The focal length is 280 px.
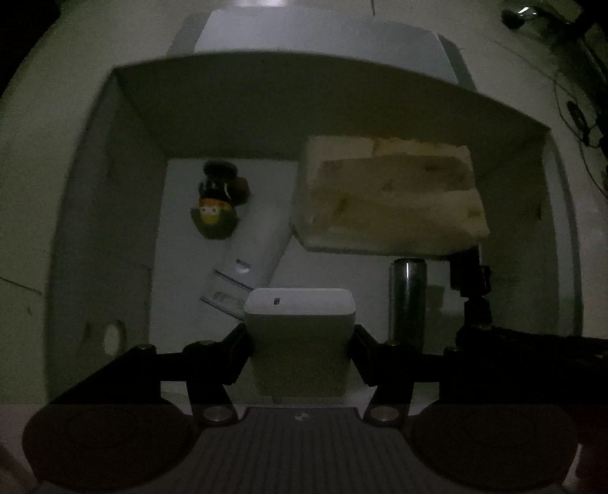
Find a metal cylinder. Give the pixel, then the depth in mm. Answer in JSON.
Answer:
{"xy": [409, 300], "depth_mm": 255}

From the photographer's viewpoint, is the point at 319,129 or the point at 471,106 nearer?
the point at 471,106

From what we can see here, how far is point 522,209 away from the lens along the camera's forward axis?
0.722 ft

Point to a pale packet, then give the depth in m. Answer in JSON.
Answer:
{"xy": [391, 198], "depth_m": 0.206}

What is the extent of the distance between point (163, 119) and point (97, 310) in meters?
0.165

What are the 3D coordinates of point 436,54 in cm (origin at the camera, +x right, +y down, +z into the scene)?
(20.6, -33.1, 32.1)

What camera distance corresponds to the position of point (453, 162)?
0.192m

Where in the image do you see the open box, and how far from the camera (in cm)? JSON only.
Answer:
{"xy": [114, 213], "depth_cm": 18.0}

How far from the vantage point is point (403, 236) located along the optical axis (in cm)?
23.7

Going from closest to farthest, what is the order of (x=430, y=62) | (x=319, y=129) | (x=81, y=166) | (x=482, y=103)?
1. (x=81, y=166)
2. (x=482, y=103)
3. (x=319, y=129)
4. (x=430, y=62)

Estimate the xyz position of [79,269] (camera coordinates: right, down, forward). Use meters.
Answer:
(-0.147, 0.003, 0.142)

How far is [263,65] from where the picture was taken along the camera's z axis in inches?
6.06

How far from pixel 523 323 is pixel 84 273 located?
0.373 metres

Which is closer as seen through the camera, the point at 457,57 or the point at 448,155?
the point at 448,155

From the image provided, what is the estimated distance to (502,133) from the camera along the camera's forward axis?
19.1cm

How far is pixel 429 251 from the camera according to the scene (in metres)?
0.270

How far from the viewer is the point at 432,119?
195 mm

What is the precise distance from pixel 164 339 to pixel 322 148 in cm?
22.4

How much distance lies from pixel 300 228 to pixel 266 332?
5.50 inches

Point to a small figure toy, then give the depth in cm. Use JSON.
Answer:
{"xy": [217, 205], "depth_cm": 23.5}

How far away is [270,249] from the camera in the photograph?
0.845 feet

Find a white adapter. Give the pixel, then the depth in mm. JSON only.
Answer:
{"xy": [300, 323], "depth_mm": 126}
